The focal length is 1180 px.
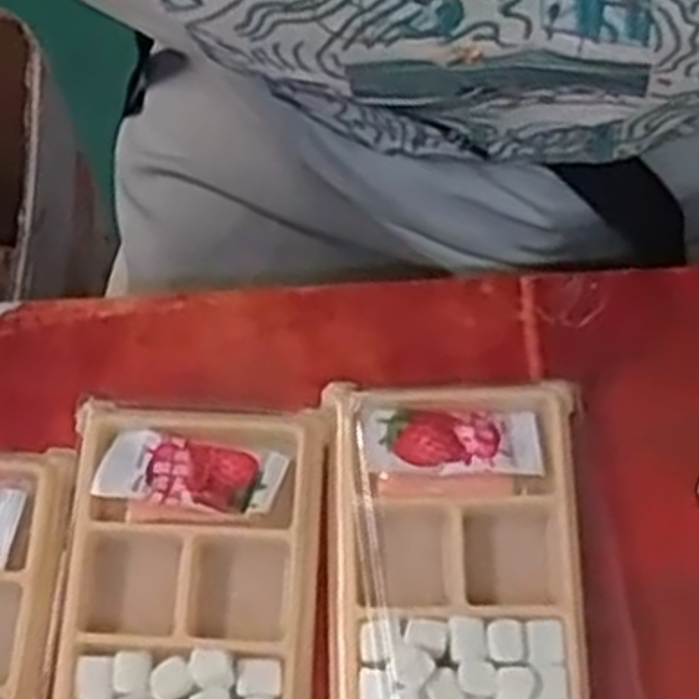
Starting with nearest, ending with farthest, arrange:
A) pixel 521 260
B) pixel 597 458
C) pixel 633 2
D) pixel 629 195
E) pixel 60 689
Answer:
1. pixel 633 2
2. pixel 60 689
3. pixel 597 458
4. pixel 629 195
5. pixel 521 260

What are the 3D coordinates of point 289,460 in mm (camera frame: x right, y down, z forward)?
(-19, 35, 373)

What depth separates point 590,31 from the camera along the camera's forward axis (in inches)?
12.42

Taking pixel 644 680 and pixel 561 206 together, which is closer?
pixel 644 680

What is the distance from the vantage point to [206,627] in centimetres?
36.4

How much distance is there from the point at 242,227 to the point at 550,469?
0.209 metres

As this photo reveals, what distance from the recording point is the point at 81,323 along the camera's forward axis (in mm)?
397

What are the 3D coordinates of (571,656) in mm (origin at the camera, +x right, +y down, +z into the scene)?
(67, 92, 352)

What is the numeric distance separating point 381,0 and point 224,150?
235mm

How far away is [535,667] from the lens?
13.77 inches

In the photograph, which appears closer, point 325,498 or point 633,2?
point 633,2

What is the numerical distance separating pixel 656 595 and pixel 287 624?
11.6 cm

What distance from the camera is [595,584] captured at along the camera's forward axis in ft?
1.214

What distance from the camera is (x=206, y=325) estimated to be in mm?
398

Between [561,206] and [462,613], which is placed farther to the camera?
[561,206]

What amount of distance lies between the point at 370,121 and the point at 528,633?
0.596 feet

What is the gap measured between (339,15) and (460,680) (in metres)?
0.192

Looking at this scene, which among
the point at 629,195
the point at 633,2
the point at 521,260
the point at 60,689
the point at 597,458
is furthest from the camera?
the point at 521,260

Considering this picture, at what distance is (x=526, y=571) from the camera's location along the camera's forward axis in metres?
0.369

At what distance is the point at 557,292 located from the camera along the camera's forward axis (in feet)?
1.327

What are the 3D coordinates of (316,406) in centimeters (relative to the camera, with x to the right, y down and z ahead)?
(-1.1, 1.9, 38.8)

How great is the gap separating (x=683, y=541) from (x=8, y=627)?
214mm

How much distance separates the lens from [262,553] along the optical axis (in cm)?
37.1
